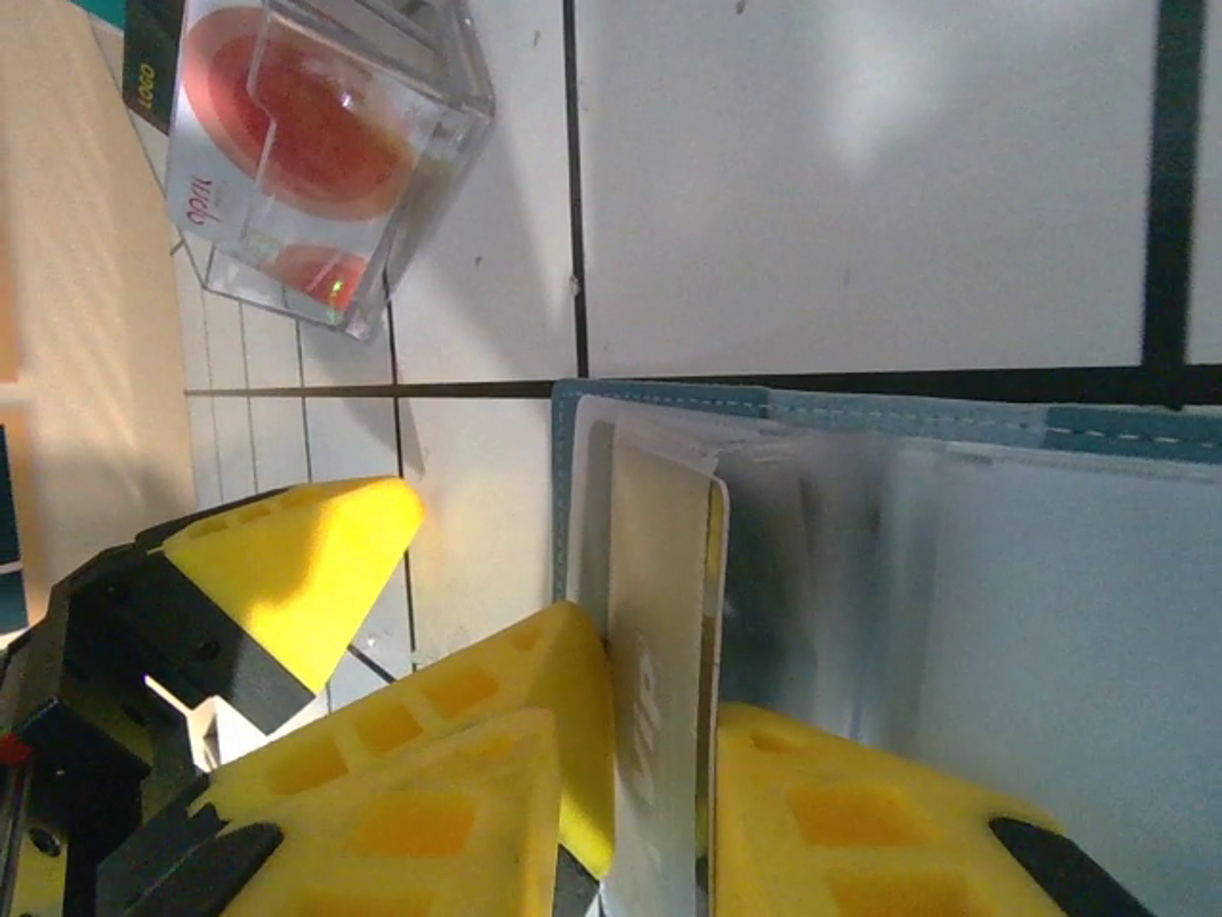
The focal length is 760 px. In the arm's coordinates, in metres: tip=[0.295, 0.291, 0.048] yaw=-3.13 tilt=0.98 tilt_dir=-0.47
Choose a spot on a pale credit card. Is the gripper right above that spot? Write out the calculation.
Pale credit card: pixel (659, 574)
Where the gripper would land: (675, 728)
Error right in the image: about -0.007 m
Error up in the image: about 0.019 m
Image right, in the arm's axes = (cos(yaw), sin(yaw)) = (cos(-3.13), sin(-3.13)) = (-1.000, -0.012)
Image up, in the arm's axes = (-sin(yaw), cos(yaw)) = (0.012, -1.000)
Move = error right * image right + error up * image up = -0.007 * (-1.000, -0.012) + 0.019 * (0.012, -1.000) = (0.007, -0.019) m
Goal = tip + move = (0.295, 0.291) + (0.007, -0.019) = (0.302, 0.272) m
Distance to move = sqrt(0.007^2 + (-0.019)^2) = 0.02025 m
Lined up (within 0.02 m)? 0.02025 >= 0.02, so no
